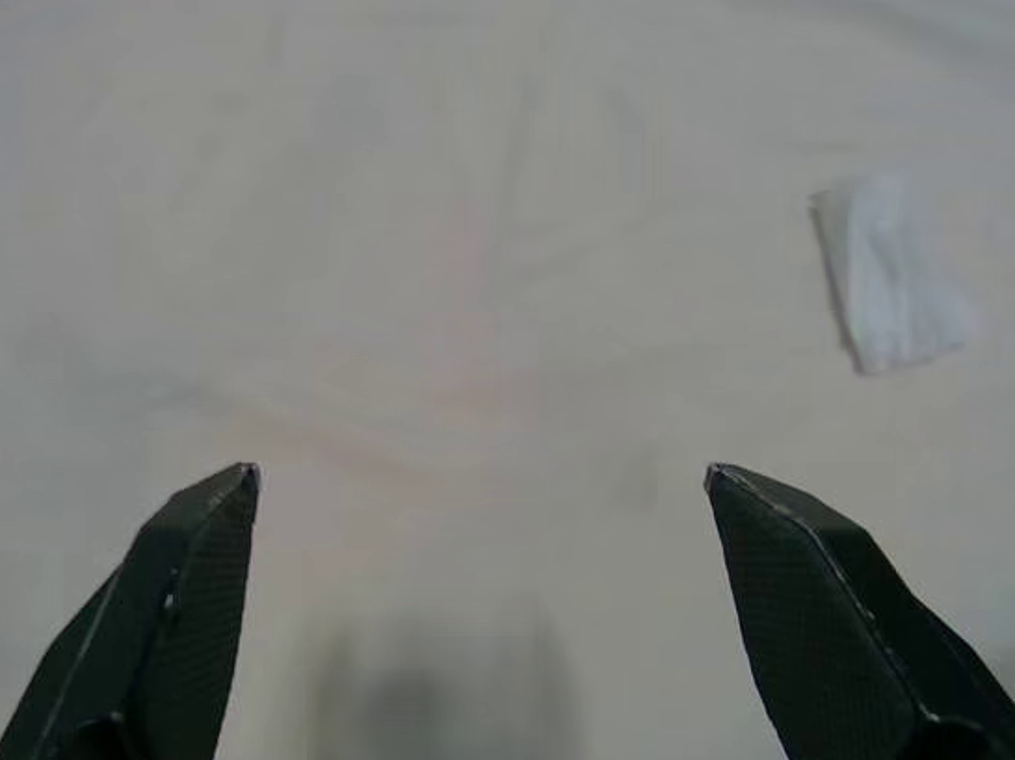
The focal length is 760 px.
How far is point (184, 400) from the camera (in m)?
0.384
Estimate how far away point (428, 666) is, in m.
0.305
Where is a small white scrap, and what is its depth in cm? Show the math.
Location: (887, 275)
Opposite edges: (832, 298), (928, 250)
Size in the image = √((928 − 832)² + (298 − 250)²) = 107 px
Physical size ≈ 5.0 cm
Depth = focal length × physical size / size in the image = 760 × 5.0 / 107 = 35.5 cm
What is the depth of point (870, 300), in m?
0.338
